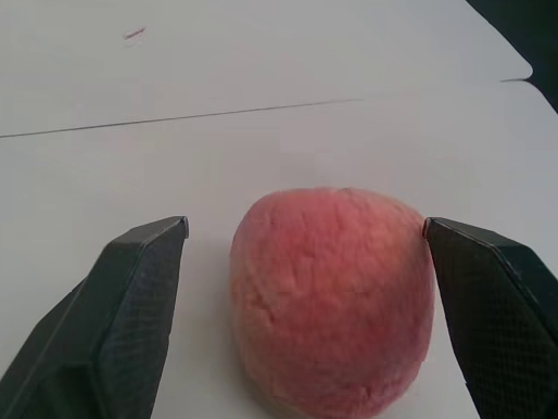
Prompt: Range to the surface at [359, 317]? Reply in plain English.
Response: The distance between the lens and the surface at [359, 317] is 3.5 inches.

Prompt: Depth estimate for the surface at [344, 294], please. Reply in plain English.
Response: From the viewpoint of this photo, the surface at [344, 294] is 3.5 inches away.

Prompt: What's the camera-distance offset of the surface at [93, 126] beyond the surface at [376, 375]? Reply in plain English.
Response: The front-to-back separation from the surface at [376, 375] back to the surface at [93, 126] is 3.7 inches.

